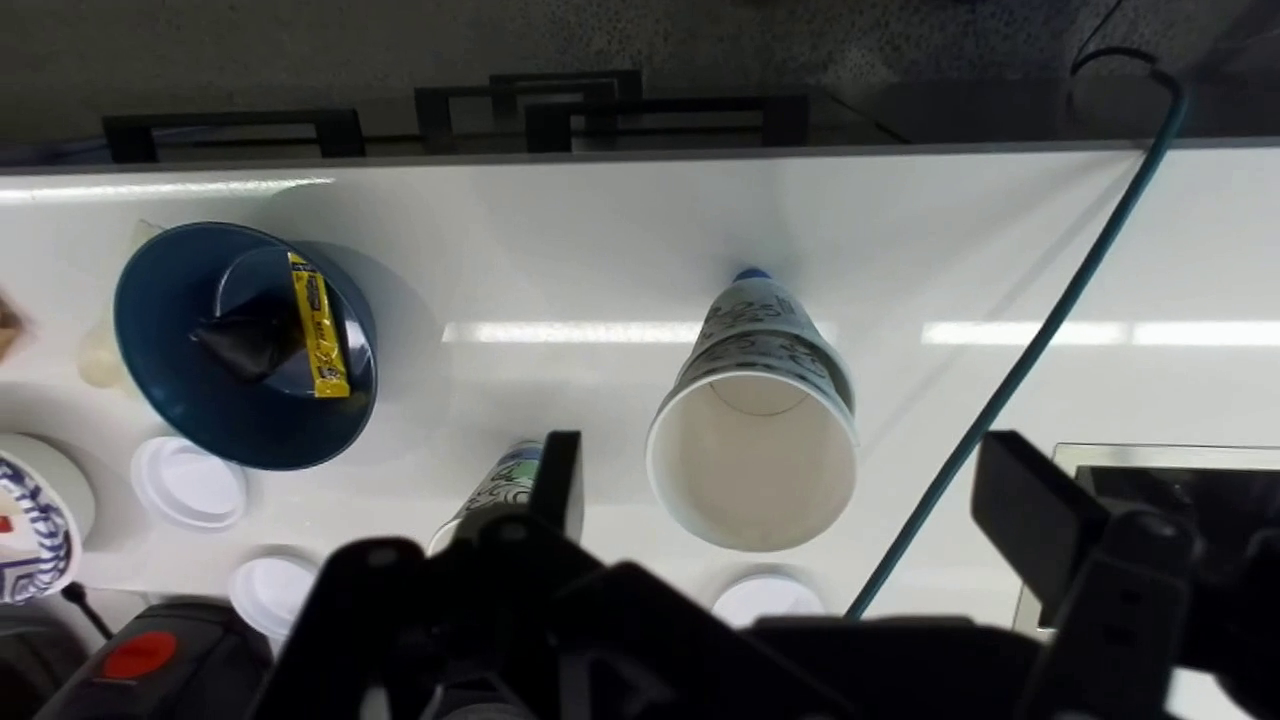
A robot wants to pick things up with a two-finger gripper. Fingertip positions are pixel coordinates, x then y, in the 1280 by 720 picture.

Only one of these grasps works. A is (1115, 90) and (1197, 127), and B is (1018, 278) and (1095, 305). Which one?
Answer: B

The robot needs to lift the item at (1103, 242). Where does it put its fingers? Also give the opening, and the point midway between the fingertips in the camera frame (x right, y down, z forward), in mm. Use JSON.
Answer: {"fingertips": [[1035, 239], [1112, 278]], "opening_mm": 55, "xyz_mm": [260, -64, 444]}

